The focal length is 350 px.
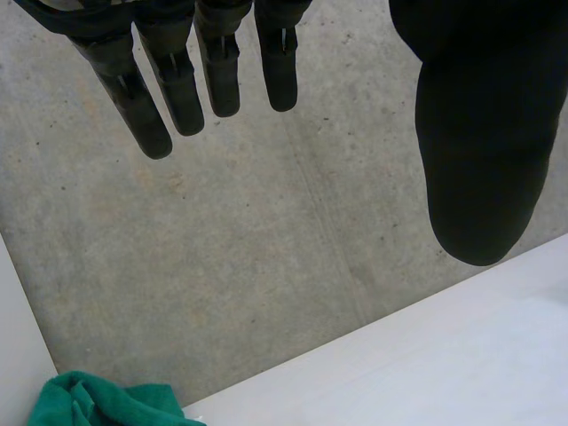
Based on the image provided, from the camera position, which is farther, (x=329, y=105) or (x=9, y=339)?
(x=329, y=105)

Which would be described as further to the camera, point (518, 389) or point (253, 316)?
point (253, 316)

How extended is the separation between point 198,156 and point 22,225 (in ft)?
1.123

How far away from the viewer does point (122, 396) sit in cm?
53.4

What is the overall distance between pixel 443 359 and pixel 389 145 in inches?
16.85

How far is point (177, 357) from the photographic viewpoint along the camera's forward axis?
66.4 centimetres

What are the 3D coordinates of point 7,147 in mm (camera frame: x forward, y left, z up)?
(631, 507, 125)

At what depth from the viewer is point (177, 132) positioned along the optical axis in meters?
0.668

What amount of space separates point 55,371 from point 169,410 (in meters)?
0.220

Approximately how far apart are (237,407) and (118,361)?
0.815 feet

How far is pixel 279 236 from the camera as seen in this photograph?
0.695 m

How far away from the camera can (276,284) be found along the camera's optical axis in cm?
69.3

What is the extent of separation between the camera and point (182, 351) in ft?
2.184

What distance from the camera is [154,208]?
0.662 m

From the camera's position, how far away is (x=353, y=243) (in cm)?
71.7

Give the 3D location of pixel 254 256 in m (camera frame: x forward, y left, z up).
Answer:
(0.688, 0.060, -0.079)

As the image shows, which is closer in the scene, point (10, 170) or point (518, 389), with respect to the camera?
point (518, 389)

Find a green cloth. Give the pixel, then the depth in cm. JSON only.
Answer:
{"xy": [102, 403], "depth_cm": 52.2}
